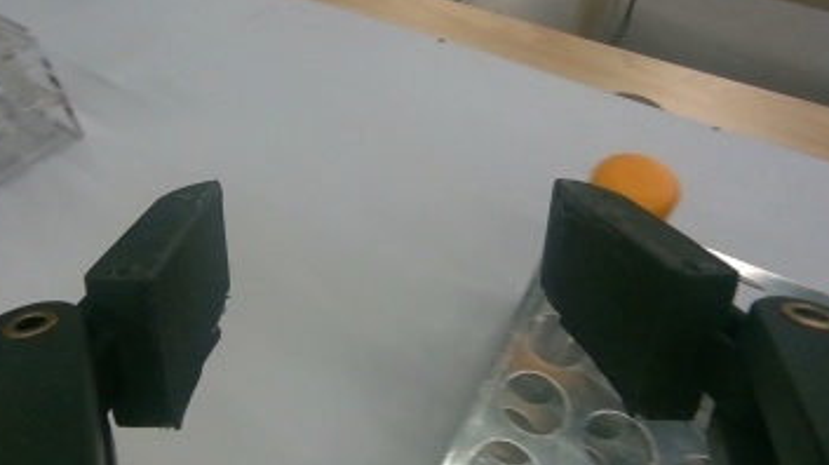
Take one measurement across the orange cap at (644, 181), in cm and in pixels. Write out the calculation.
Actual size ≈ 1.8 cm
Endpoints: (603, 160), (678, 199)
Size in pixels = √((678 - 603)² + (199 - 160)²) = 85 px
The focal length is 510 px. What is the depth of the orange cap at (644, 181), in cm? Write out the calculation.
Distance = focal length · actual size / size in pixels = 510 · 1.8 / 85 = 10.8 cm
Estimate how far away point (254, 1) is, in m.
0.439
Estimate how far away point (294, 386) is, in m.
0.222
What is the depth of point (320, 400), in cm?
21.8
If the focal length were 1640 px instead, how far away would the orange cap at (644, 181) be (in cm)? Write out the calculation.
Distance = focal length · actual size / size in pixels = 1640 · 1.8 / 85 = 34.7 cm
